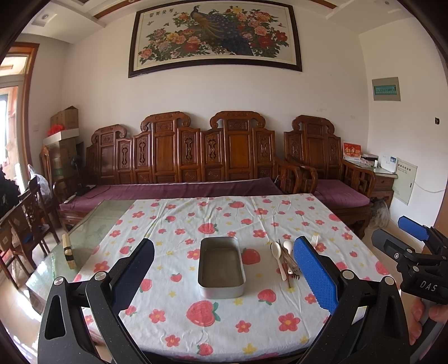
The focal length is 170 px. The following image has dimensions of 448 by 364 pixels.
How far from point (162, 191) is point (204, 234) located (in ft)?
2.776

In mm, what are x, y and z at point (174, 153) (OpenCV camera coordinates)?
(-465, -352, 1552)

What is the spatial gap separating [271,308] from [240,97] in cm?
162.5

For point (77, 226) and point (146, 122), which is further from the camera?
point (146, 122)

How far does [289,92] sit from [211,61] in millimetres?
815

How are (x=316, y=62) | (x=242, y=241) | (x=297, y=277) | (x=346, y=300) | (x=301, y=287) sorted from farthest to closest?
(x=316, y=62) > (x=242, y=241) > (x=297, y=277) > (x=301, y=287) > (x=346, y=300)

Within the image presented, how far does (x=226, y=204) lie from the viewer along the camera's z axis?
889 millimetres

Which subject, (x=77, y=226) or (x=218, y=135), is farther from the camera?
(x=218, y=135)

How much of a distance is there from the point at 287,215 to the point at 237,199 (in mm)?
298

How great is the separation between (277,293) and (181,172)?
1380 millimetres

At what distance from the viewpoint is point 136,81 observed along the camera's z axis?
1.356 metres

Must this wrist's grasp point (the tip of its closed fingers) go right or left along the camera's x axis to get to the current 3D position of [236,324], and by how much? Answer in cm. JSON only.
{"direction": "right", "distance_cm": 2.9}

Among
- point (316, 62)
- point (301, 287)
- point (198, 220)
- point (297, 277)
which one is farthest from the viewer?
point (316, 62)

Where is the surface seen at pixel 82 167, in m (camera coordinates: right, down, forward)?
(-1.610, -0.262, 1.453)

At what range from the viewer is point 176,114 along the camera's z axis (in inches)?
58.18

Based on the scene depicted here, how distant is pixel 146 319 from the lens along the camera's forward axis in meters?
0.305

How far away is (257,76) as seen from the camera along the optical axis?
138.1cm

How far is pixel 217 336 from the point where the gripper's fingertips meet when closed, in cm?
32.7

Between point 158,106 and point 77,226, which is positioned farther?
point 158,106

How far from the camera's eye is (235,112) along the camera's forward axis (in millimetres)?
1483

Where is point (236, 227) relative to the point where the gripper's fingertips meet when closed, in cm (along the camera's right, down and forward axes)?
(5.3, 11.6, 57.0)

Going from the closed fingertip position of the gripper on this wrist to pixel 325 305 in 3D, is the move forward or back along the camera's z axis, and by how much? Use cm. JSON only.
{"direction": "back", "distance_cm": 7.0}

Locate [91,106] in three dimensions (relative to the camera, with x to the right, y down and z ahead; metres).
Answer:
(-1.556, -0.999, 1.398)

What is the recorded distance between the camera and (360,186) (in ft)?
4.103

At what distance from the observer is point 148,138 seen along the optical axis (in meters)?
1.529

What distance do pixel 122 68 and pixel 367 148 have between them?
3056 mm

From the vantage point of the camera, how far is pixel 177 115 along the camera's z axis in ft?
4.853
